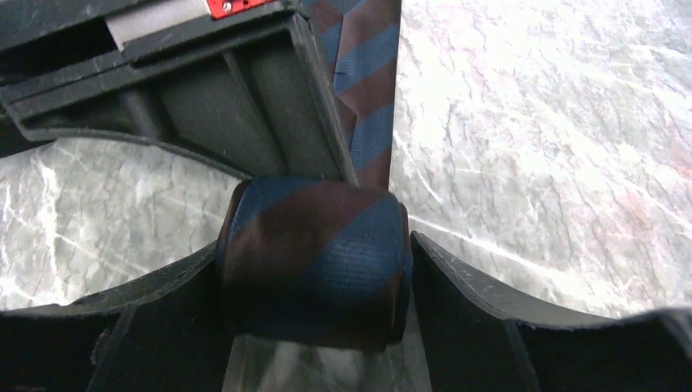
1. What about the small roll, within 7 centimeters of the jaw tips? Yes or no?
Yes.
